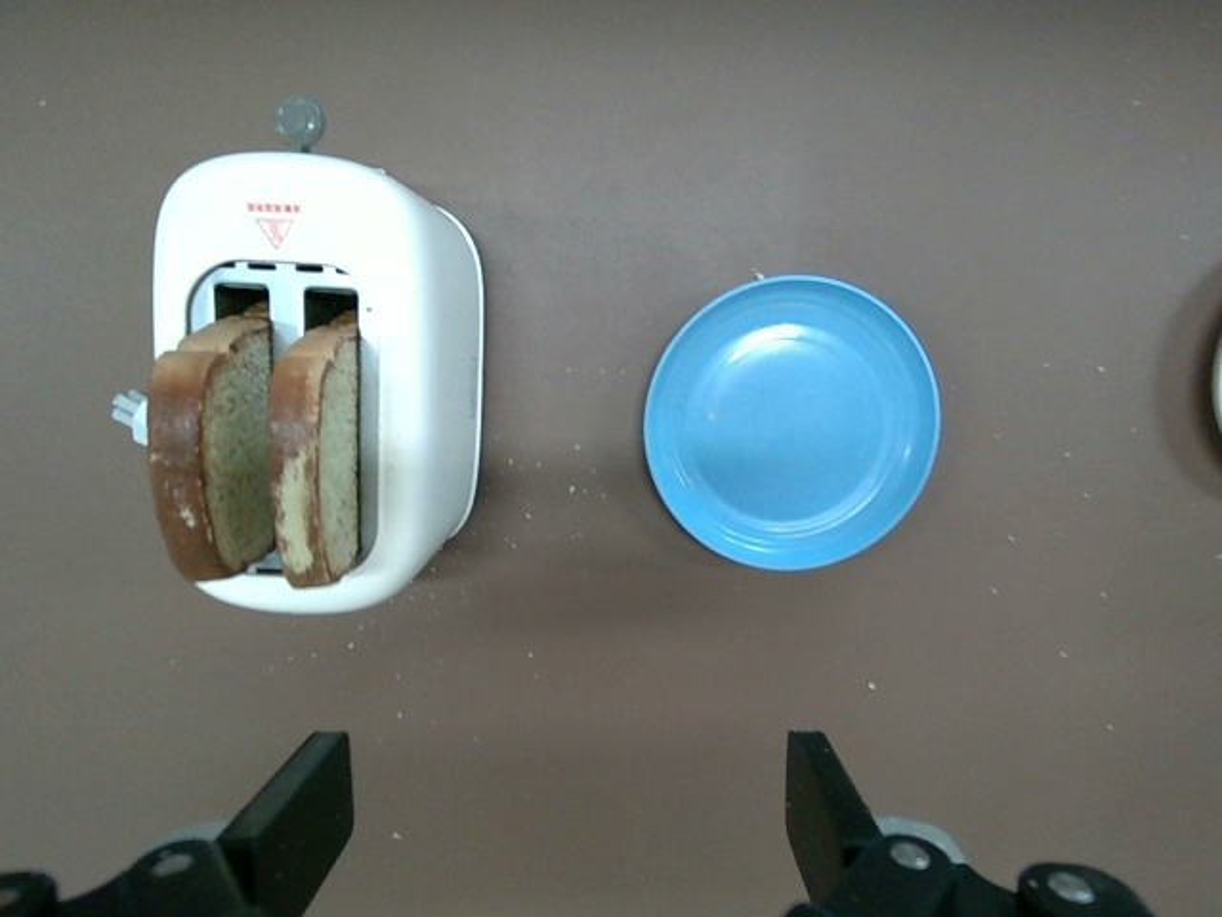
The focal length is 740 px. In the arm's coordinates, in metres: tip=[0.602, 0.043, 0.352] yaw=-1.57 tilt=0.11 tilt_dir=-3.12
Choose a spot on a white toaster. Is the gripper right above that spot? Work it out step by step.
White toaster: pixel (411, 344)
Where the gripper would land: (601, 454)
Error right in the picture ≈ -0.085 m
Error up in the picture ≈ 0.083 m
Picture right, in the arm's axes = (cos(yaw), sin(yaw)) = (cos(-1.57), sin(-1.57)) = (0.001, -1.000)
Picture up, in the arm's axes = (-sin(yaw), cos(yaw)) = (1.000, 0.001)
Move = error right × picture right + error up × picture up = -0.085 × (0.001, -1.000) + 0.083 × (1.000, 0.001) = (0.083, 0.085) m
New position = tip + move = (0.602, 0.043) + (0.083, 0.085) = (0.685, 0.128) m
Length of the move = √(0.083² + 0.085²) = 0.119 m
Lined up (within 0.02 m)? 0.119 ≥ 0.02, so no
